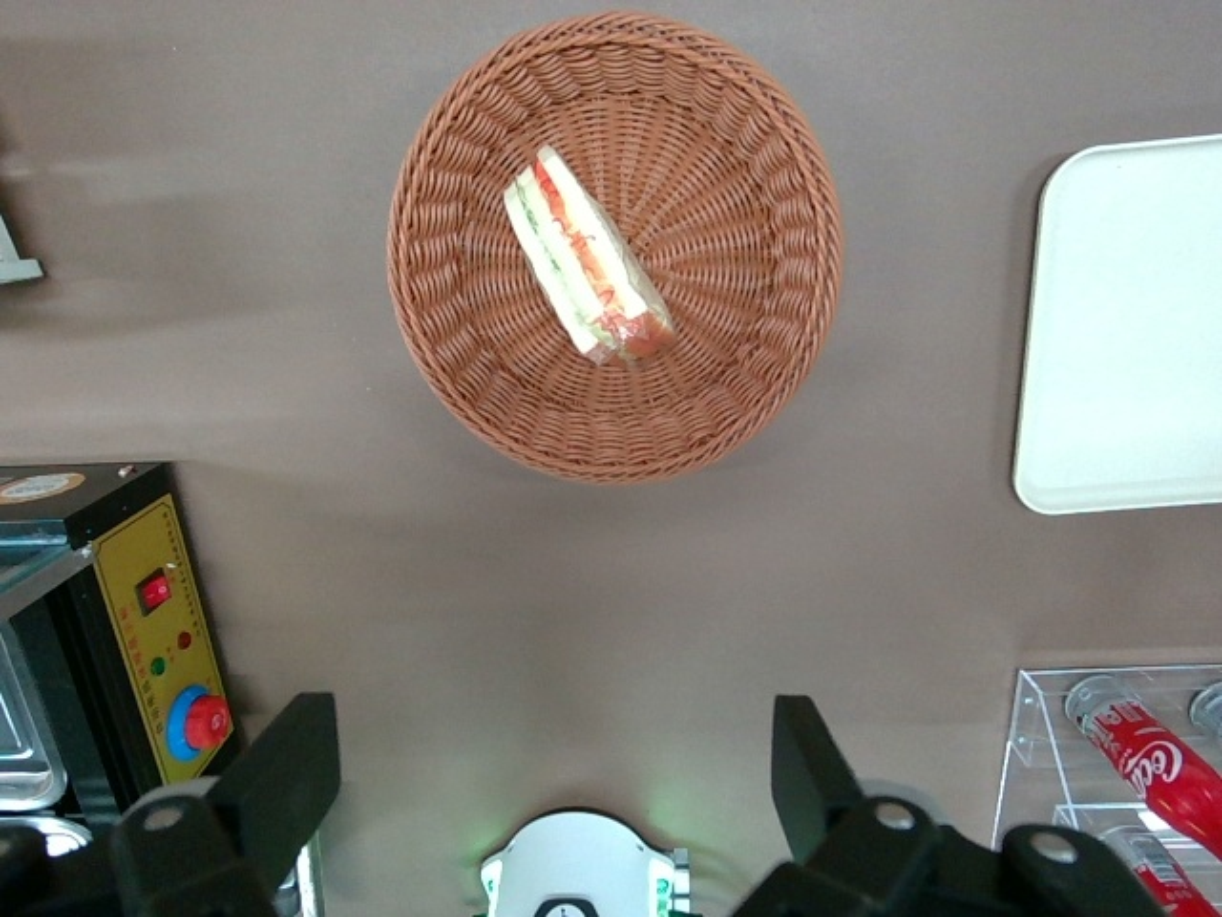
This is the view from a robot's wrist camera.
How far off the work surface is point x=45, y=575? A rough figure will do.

It's 15 cm up.

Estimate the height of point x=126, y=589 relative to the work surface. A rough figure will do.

Its height is 9 cm.

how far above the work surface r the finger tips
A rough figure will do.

The tips are 41 cm up.

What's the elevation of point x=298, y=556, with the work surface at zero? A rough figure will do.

Its height is 0 cm.

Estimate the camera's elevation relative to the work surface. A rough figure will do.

It's 55 cm up.

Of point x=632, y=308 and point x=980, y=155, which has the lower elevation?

It's point x=980, y=155.

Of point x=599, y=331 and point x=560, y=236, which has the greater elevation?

Point x=599, y=331 is higher.

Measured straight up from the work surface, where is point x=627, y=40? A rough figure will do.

Its height is 6 cm.

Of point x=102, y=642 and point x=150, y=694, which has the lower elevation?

It's point x=150, y=694.

